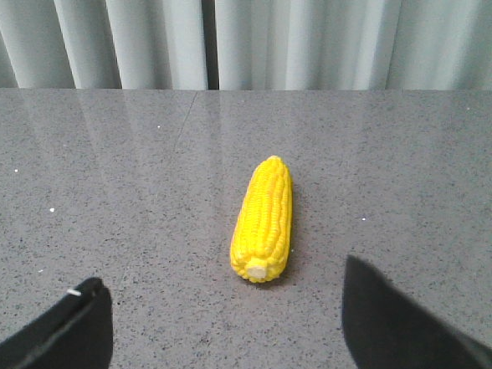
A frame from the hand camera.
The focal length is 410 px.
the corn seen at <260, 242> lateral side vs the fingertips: Right
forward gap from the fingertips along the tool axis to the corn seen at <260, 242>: 8.1 inches
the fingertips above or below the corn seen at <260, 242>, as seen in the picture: Below
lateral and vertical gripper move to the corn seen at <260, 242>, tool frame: Right 1.1 inches, down 3.5 inches
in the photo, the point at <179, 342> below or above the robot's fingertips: Below
